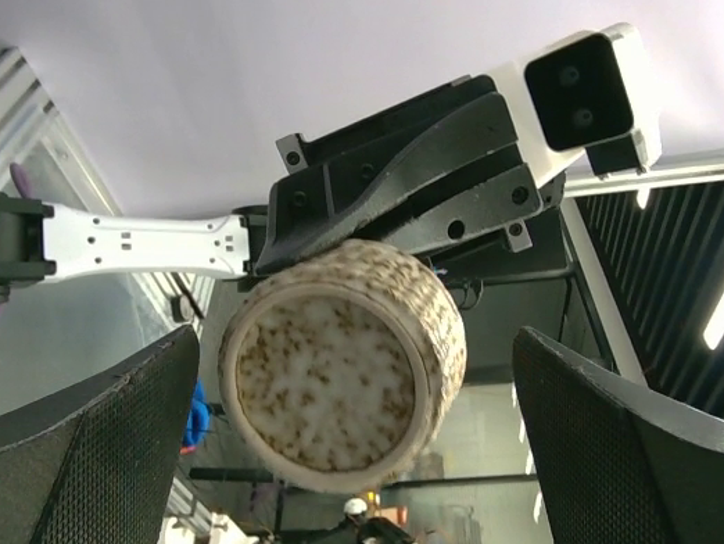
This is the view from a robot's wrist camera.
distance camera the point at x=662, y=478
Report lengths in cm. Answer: 7.1 centimeters.
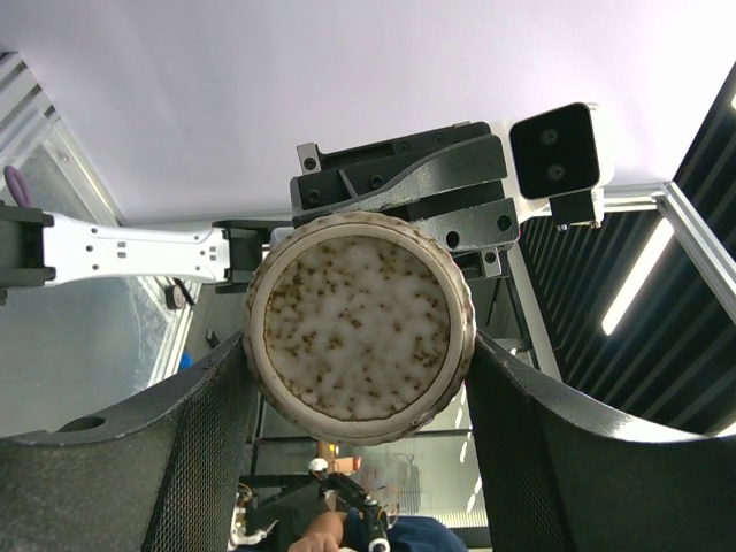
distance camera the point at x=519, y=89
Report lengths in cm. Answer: 61.4 centimeters.
